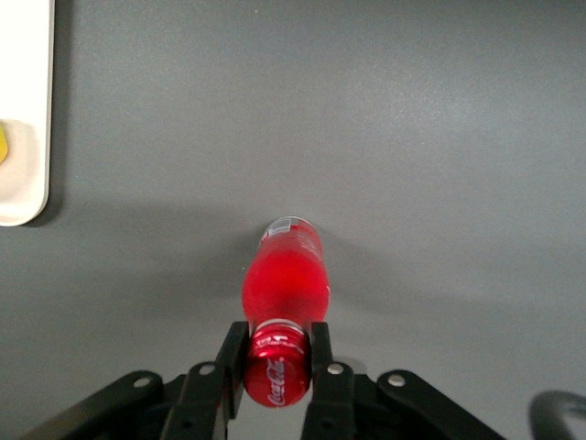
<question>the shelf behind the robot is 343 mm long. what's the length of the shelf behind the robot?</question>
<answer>the shelf behind the robot is 343 mm long.</answer>
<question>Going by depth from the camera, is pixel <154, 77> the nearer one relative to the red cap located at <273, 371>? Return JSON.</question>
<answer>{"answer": false}</answer>
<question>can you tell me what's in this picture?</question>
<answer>a black gripper is around the capped end of a red bottle on a plain grey surface, with part of a white tray holding something yellow at the left edge.</answer>
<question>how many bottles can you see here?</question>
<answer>there is one bottle.</answer>
